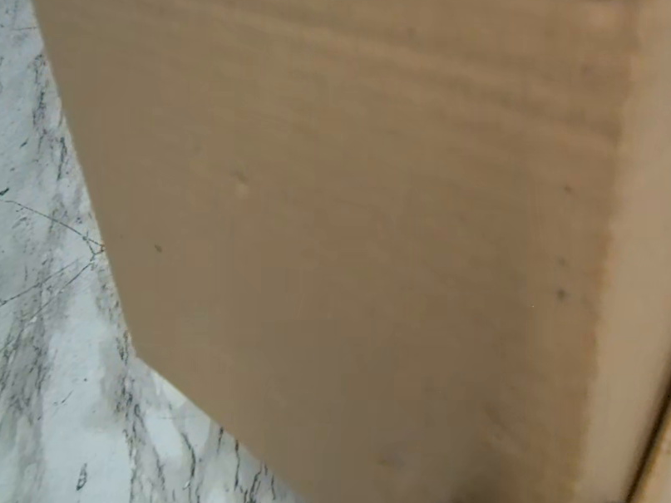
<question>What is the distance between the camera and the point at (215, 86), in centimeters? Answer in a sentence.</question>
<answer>Relative to the camera, the point at (215, 86) sits at a depth of 10 centimeters.</answer>
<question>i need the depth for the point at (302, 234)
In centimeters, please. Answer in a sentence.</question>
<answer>The distance between the lens and the point at (302, 234) is 10 centimeters.</answer>
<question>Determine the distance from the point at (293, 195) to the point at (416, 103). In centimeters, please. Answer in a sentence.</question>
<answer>Taking depth into account, the point at (293, 195) and the point at (416, 103) are 3 centimeters apart.</answer>
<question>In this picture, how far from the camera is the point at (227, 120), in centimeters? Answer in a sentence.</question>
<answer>In this image, the depth of the point at (227, 120) is roughly 10 centimeters.</answer>
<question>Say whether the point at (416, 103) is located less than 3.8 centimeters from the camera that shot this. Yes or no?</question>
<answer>no</answer>
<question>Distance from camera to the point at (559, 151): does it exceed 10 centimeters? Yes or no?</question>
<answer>no</answer>
